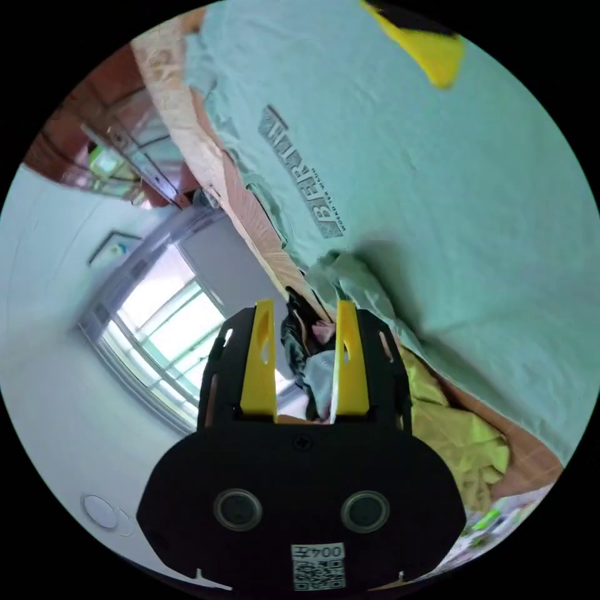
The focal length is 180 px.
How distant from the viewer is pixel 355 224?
17.7cm

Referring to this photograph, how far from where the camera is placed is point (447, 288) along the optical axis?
0.118m
